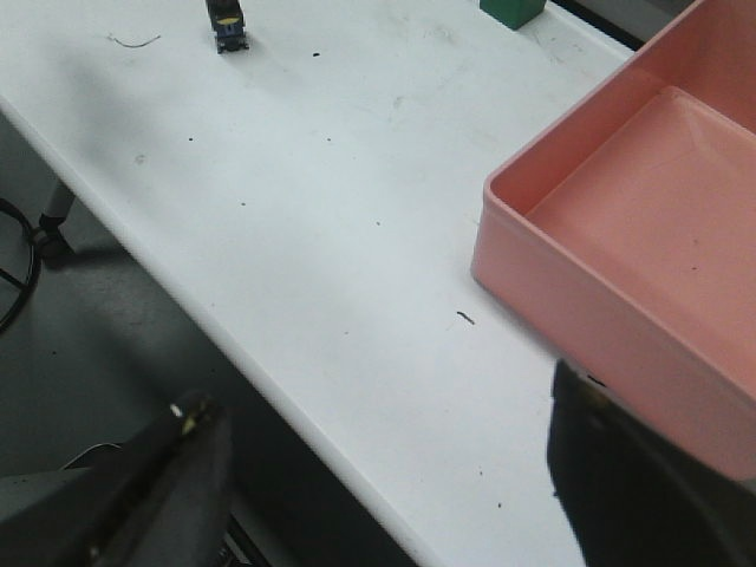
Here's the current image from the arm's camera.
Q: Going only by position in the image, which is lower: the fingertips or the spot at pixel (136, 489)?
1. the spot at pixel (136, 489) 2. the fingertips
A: 1
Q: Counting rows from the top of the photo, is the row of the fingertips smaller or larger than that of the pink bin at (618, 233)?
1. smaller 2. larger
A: 2
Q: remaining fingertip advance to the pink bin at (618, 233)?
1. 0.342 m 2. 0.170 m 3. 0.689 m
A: 1
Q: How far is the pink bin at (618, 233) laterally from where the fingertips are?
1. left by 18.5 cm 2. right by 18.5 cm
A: 2
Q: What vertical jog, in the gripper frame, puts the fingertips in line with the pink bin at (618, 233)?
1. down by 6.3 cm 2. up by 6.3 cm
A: 1
